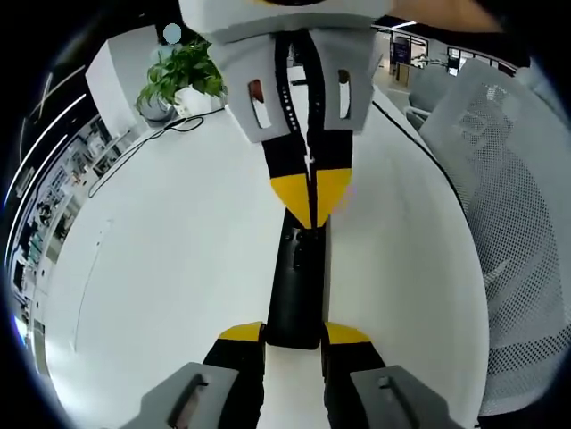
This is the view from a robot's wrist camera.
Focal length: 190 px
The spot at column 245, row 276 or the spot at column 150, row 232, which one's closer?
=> The spot at column 245, row 276
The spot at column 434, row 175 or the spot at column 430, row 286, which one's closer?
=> The spot at column 430, row 286
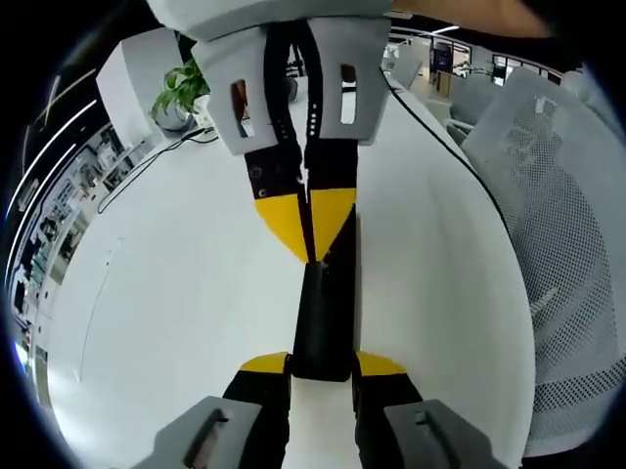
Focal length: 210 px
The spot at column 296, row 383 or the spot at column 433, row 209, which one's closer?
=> The spot at column 296, row 383
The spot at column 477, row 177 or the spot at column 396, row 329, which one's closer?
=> The spot at column 396, row 329
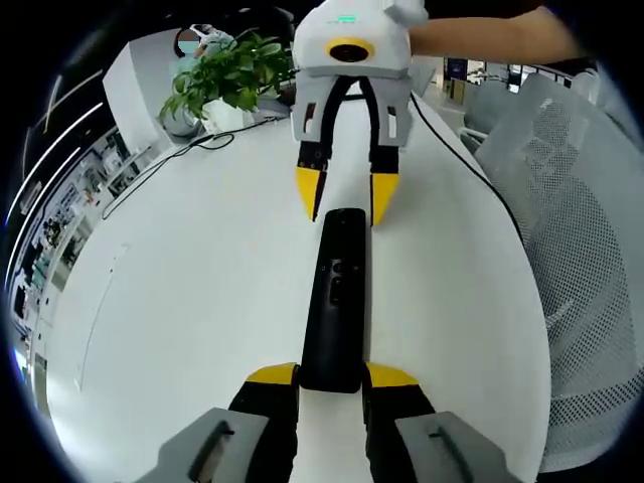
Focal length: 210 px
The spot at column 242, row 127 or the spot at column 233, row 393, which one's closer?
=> The spot at column 233, row 393
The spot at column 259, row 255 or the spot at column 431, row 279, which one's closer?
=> The spot at column 431, row 279
